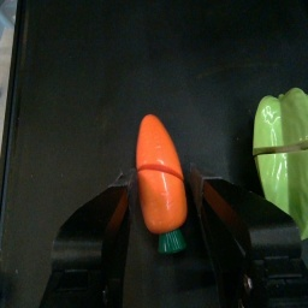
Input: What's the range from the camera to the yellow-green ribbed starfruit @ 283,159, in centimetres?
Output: about 12.1 centimetres
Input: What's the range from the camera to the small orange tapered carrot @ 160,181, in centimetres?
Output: about 14.0 centimetres
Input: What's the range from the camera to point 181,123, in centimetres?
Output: about 17.8 centimetres
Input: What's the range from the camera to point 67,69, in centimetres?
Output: about 21.8 centimetres
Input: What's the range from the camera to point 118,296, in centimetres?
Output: about 9.8 centimetres
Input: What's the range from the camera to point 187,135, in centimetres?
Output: about 17.4 centimetres
